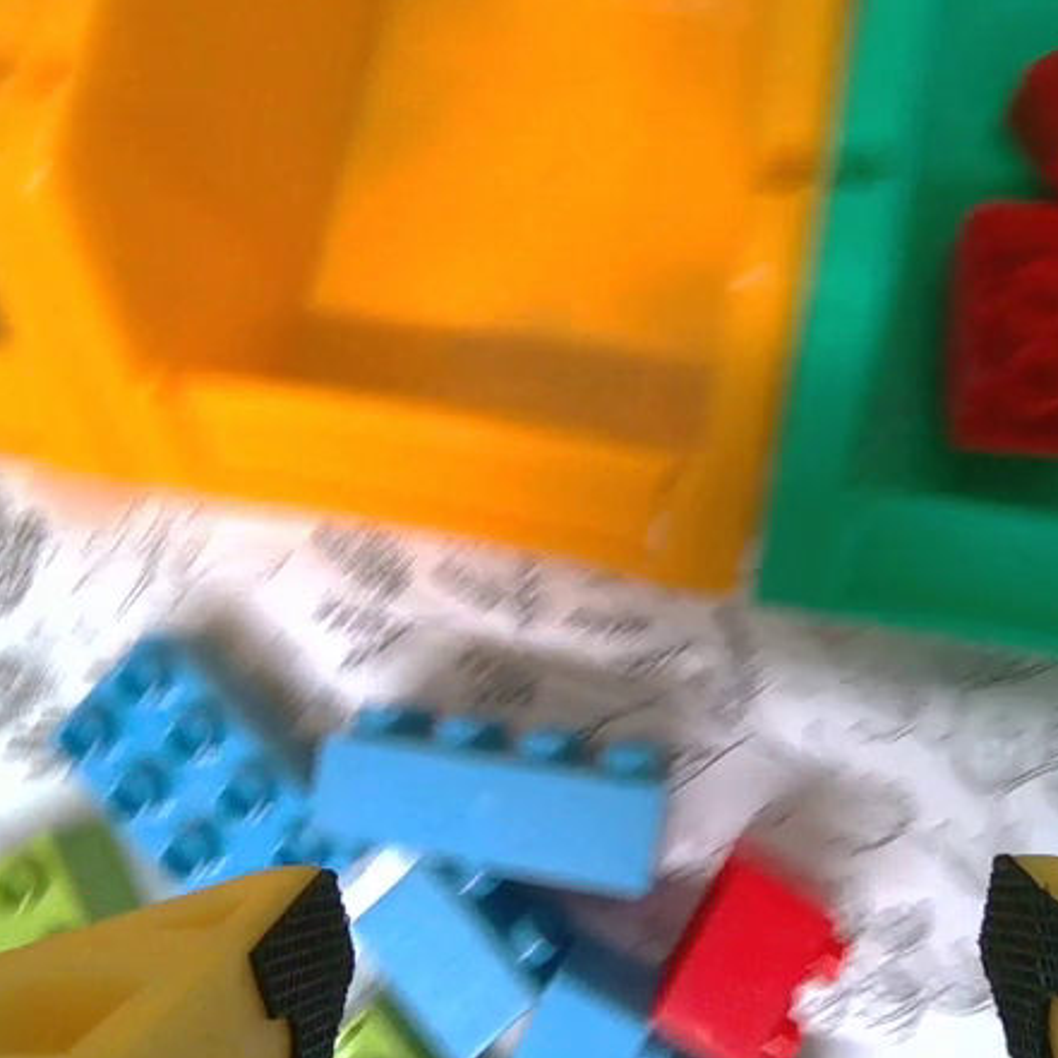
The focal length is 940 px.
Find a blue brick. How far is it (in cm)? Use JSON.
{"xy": [529, 807], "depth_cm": 16.6}
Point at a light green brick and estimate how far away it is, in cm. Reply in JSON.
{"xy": [63, 879], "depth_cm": 18.4}
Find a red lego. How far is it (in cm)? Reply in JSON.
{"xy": [761, 939], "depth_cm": 15.9}
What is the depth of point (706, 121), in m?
0.211
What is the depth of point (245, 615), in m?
0.208
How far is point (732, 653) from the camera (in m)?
0.197
